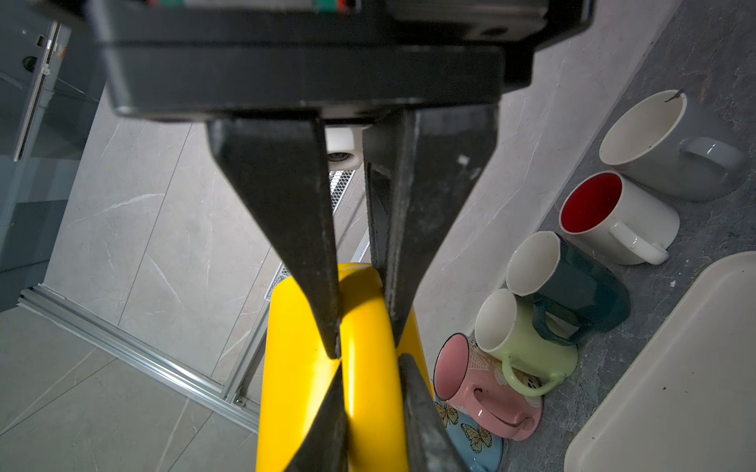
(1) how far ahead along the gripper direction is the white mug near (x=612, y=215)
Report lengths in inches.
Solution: 7.8 inches
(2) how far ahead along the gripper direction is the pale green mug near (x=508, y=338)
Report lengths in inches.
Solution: 6.3 inches
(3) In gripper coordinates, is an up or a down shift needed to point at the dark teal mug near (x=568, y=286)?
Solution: down
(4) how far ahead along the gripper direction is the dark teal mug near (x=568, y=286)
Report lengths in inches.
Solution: 6.5 inches
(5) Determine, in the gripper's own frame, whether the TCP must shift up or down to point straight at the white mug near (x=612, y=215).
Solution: down
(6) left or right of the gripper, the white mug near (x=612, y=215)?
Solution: right
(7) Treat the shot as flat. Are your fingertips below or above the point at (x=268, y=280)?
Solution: below
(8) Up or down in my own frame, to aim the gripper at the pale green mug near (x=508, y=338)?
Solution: down
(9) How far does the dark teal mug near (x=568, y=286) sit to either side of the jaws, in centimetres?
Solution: 20.9 centimetres to the right
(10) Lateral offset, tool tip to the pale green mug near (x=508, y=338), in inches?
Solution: 6.2 inches to the right
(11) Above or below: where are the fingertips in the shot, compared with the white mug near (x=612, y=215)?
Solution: below
